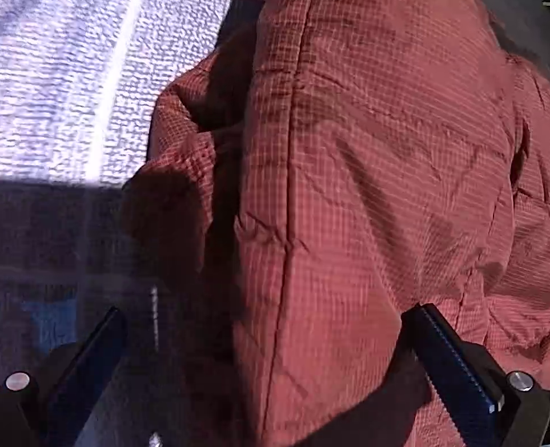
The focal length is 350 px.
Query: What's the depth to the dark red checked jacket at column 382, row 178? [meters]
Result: 0.087 m
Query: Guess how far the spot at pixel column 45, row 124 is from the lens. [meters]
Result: 0.111 m
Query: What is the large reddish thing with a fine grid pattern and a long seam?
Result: It looks like a crumpled piece of clothing, such as a jacket.
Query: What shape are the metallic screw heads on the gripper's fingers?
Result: They are round.
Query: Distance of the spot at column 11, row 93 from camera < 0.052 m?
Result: no
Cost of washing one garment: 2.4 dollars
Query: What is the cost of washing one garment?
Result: 2.4 dollars
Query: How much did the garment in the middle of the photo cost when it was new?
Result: I can't tell its price from the photo.
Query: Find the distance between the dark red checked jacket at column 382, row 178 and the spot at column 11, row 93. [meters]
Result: 0.138 m
